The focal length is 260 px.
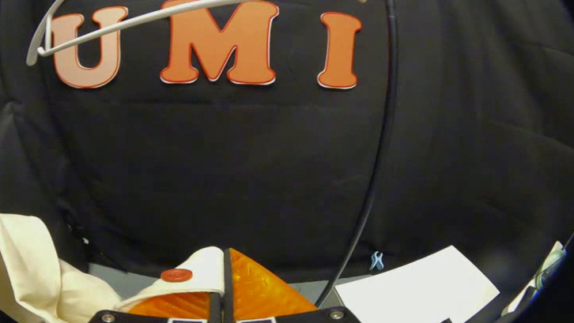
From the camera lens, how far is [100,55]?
1.923 feet

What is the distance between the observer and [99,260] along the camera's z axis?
99.1 cm

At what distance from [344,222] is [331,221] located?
0.072 meters

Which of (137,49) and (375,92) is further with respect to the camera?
(375,92)

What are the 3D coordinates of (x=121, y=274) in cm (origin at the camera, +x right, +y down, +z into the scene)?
(-81.1, 72.6, 100.8)

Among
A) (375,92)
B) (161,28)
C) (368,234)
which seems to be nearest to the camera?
(161,28)

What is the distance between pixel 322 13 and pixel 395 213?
1.092m

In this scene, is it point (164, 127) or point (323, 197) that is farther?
point (323, 197)

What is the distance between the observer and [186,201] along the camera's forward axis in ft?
2.930

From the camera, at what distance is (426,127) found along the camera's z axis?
1.050 metres

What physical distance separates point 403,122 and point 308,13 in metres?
0.623

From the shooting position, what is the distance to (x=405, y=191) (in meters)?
1.174

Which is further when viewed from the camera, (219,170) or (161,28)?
(219,170)

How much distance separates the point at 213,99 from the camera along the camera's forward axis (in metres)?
0.753

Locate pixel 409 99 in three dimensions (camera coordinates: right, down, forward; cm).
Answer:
(54.3, -27.4, 96.4)

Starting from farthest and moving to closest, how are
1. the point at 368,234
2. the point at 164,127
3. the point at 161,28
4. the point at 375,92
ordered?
the point at 368,234
the point at 375,92
the point at 164,127
the point at 161,28

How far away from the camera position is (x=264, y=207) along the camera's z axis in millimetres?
980

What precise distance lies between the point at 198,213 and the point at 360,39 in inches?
38.09

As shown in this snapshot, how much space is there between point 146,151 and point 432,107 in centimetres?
122.8

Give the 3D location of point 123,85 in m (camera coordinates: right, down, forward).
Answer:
(-0.516, -0.276, 0.653)

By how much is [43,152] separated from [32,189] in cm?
19.2

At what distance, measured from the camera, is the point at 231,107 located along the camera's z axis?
77.7 centimetres

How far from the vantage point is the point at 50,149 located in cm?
68.8
